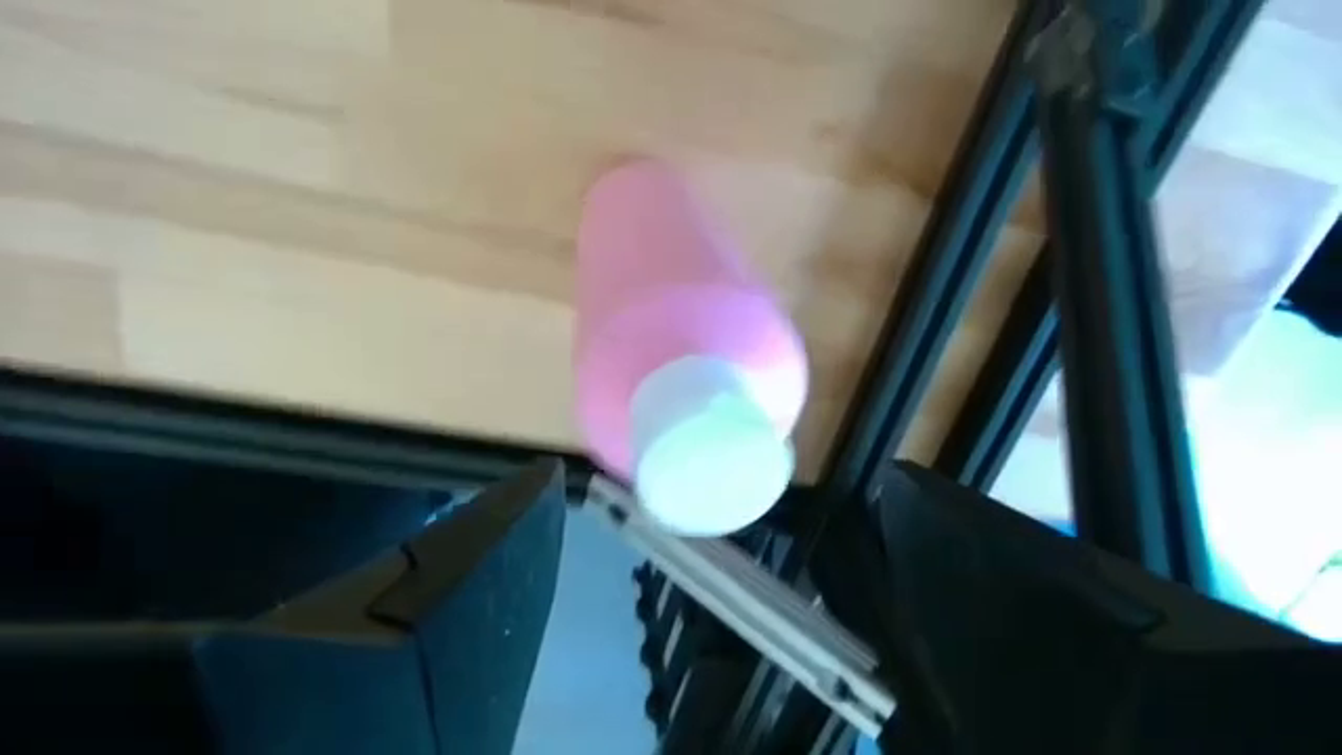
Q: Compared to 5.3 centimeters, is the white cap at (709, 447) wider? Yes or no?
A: no
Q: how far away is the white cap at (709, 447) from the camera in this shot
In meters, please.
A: 0.117
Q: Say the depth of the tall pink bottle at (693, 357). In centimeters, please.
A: 13.0
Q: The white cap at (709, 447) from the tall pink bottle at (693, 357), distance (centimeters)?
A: 2.1
